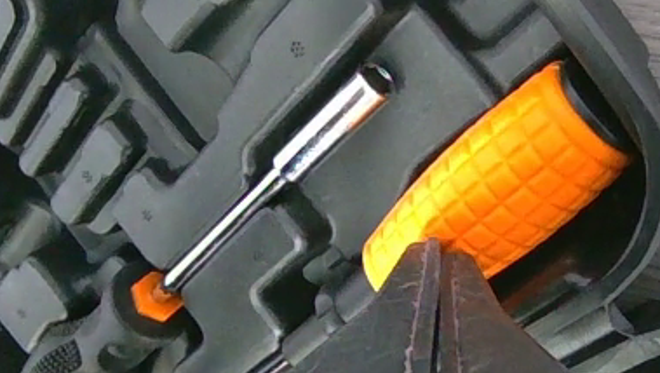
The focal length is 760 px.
The surface at [458, 25] or the surface at [269, 298]: which one is farther away from the camera?
Answer: the surface at [269, 298]
The surface at [40, 365] or the surface at [183, 234]: which one is farther away from the camera?
Answer: the surface at [40, 365]
The surface at [53, 321] or the surface at [277, 311]: which one is farther away from the camera?
Answer: the surface at [53, 321]
Compute the depth of the surface at [309, 264] in camera coordinates. No need to be exact. Don't use digits.
Answer: nineteen centimetres
How far is it from the surface at [277, 311] over to the surface at [458, 25]? No need to be exact. Don't use digits.
Answer: nine centimetres
